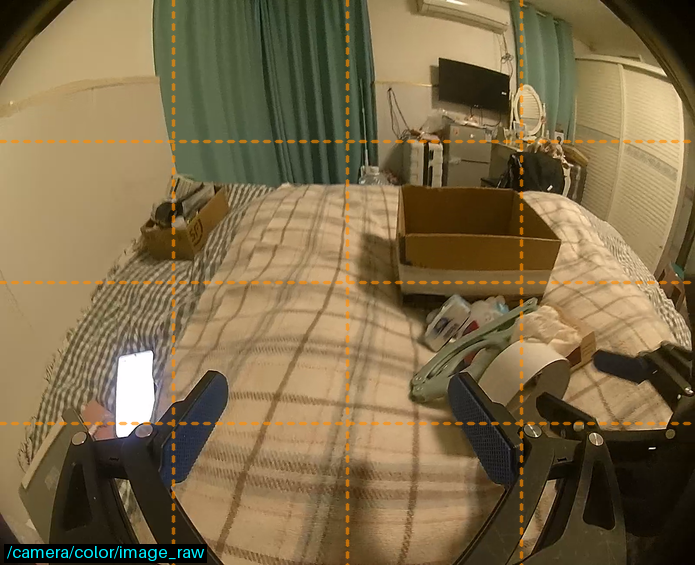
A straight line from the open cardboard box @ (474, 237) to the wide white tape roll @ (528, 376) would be 20.1cm long.
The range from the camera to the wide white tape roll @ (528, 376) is 11.9cm.
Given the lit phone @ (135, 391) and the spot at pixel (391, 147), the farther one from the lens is the spot at pixel (391, 147).
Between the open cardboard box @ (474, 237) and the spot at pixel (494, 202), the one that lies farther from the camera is the spot at pixel (494, 202).
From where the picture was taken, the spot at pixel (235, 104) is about 126.0cm away.
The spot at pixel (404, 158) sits 201.4cm from the camera.
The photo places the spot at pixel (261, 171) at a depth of 182.9cm.
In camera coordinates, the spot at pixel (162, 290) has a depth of 44.4cm.
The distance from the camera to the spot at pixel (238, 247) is 40.0cm.
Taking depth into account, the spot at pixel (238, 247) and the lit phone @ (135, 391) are 28.5cm apart.
